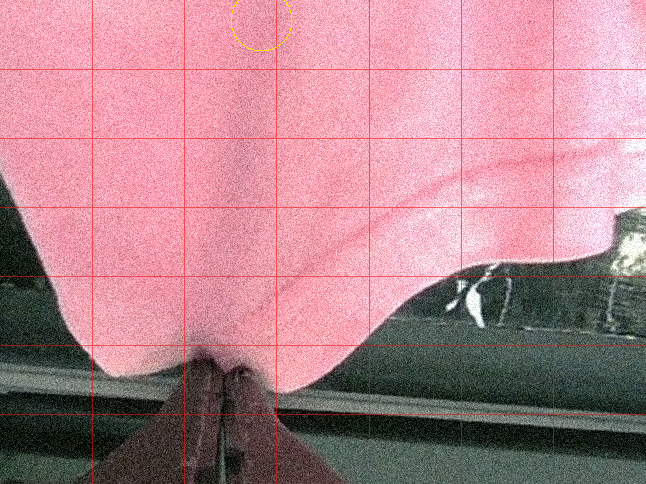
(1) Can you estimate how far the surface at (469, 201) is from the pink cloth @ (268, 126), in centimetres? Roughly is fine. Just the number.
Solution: 5
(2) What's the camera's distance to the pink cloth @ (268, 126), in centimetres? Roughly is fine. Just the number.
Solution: 16
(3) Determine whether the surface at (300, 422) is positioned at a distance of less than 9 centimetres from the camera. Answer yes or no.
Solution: no
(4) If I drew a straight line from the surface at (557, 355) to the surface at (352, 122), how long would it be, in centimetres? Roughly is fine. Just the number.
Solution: 11
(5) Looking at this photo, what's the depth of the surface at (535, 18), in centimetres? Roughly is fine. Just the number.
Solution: 15
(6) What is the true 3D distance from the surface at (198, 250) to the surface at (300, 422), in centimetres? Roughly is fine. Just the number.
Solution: 8
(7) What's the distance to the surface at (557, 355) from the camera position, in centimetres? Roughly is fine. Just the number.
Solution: 22
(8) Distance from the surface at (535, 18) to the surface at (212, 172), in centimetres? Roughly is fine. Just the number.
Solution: 7
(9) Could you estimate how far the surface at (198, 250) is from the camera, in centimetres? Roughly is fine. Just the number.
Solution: 16
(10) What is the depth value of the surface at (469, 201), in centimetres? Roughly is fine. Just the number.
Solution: 16
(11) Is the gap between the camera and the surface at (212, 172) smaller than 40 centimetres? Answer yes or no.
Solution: yes
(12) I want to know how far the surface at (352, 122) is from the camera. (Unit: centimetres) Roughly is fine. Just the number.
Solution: 16
